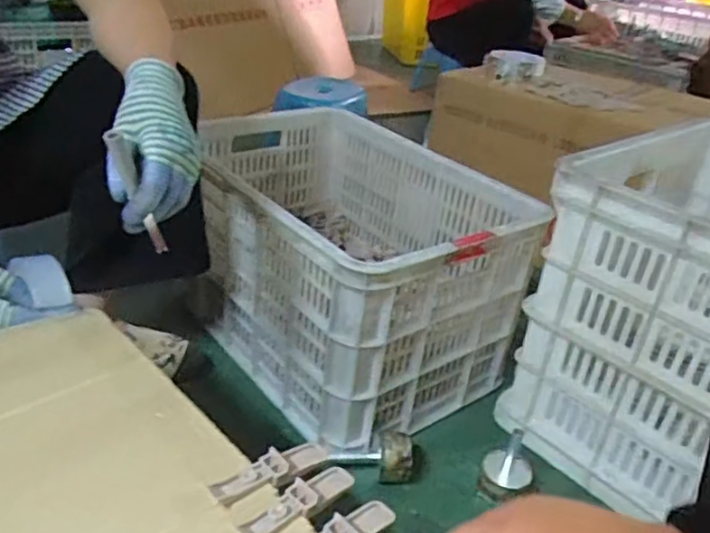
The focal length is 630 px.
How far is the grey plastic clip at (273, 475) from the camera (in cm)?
43.6
